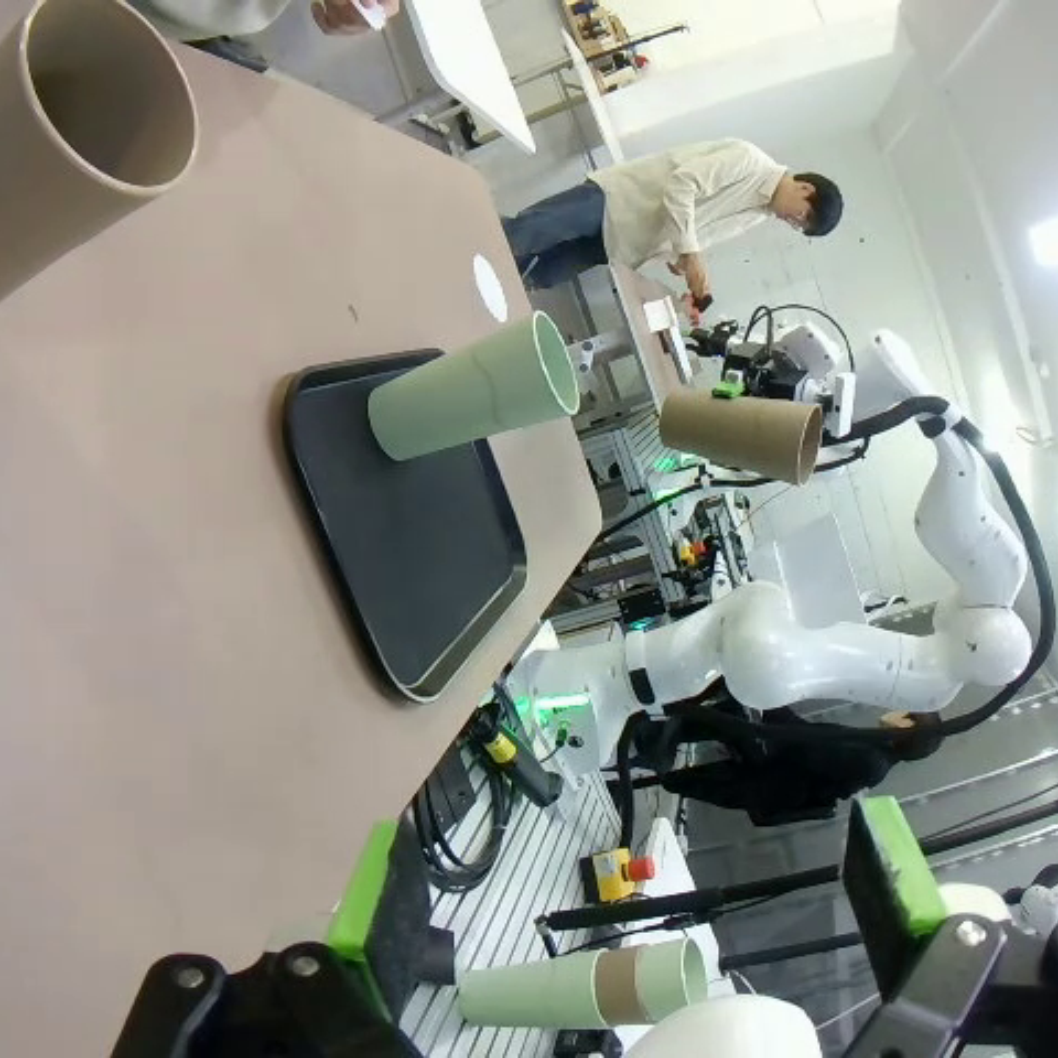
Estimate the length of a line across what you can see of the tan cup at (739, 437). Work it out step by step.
True size ≈ 7.2 cm
Edges: (736, 468), (744, 398)
Size in the image = √((744 - 736)² + (468 - 398)²) = 70 px
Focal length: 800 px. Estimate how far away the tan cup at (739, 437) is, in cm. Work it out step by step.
Depth = focal length · true size / size in the image = 800 · 7.2 / 70 = 82.3 cm
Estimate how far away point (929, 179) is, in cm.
403.9
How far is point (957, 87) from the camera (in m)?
3.14
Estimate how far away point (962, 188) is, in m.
3.62
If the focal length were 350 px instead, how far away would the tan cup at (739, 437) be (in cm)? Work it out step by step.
Depth = focal length · true size / size in the image = 350 · 7.2 / 70 = 36.0 cm
